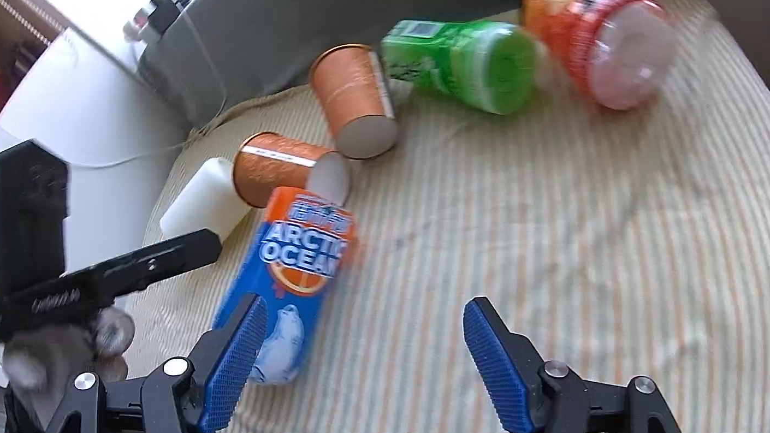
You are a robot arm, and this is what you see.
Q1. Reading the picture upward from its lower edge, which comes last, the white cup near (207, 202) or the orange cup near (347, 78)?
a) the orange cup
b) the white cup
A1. a

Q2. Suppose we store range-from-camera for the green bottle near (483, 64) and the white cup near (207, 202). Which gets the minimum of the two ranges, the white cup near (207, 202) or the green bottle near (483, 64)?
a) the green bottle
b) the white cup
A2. a

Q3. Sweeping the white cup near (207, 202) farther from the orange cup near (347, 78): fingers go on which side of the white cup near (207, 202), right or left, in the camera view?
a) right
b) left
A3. a

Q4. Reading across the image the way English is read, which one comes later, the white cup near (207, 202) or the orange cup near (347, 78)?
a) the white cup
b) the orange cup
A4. b

